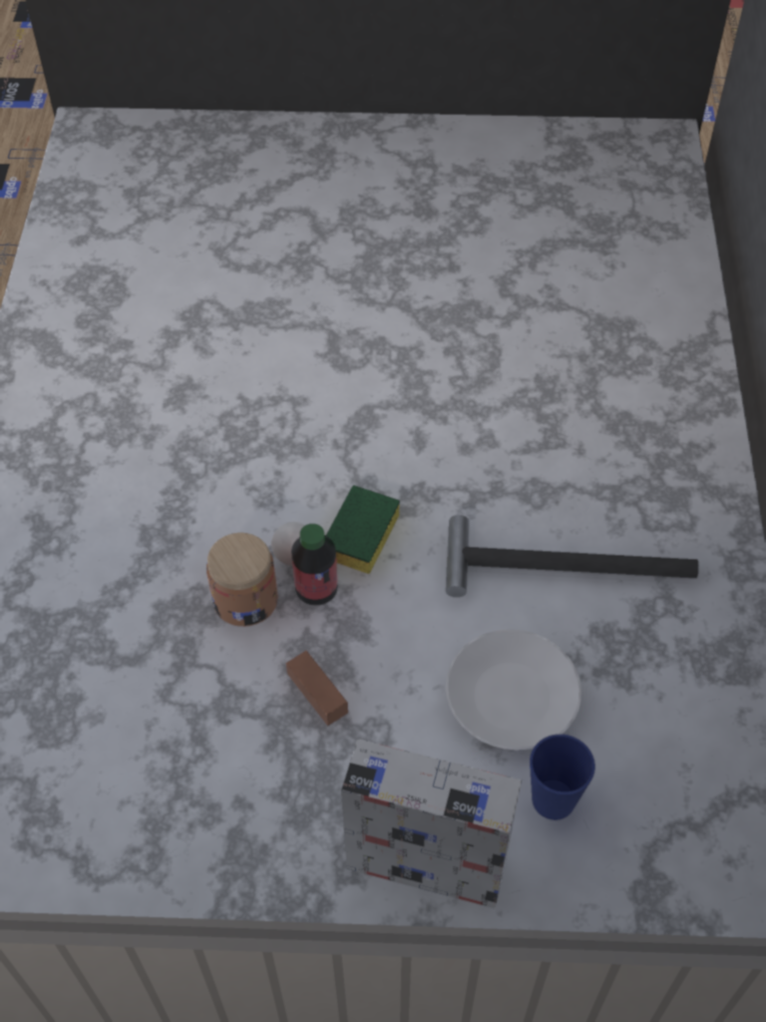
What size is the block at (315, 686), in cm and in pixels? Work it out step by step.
True size ~ 9.2 cm
Opposite edges: (294, 658), (340, 718)
Size in the image = sqrt((340 - 294)**2 + (718 - 658)**2) = 76 px
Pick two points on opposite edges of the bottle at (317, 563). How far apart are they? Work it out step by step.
True size ~ 5.1 cm
Opposite edges: (293, 565), (335, 562)
Size in the image = sqrt((335 - 293)**2 + (565 - 562)**2) = 42 px
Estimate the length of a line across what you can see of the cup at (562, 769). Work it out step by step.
True size ~ 9.8 cm
Opposite edges: (562, 734), (562, 817)
Size in the image = 817 - 734 = 83 px
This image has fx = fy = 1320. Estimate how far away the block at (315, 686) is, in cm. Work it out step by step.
Distance from the camera = focal length * true size / size in the image = 1320 * 9.2 / 76 = 159.8 cm
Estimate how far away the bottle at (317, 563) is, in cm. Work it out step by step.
Distance from the camera = focal length * true size / size in the image = 1320 * 5.1 / 42 = 160.3 cm
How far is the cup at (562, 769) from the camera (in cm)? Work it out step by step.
Distance from the camera = focal length * true size / size in the image = 1320 * 9.8 / 83 = 155.9 cm
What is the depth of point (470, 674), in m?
1.593
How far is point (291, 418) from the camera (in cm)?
184.3
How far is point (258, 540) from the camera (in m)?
1.601
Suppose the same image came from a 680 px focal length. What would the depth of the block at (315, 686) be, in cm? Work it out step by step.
Distance from the camera = focal length * true size / size in the image = 680 * 9.2 / 76 = 82.3 cm
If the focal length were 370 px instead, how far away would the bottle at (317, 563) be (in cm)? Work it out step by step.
Distance from the camera = focal length * true size / size in the image = 370 * 5.1 / 42 = 44.9 cm
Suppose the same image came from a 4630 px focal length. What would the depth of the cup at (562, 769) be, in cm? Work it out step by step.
Distance from the camera = focal length * true size / size in the image = 4630 * 9.8 / 83 = 546.7 cm
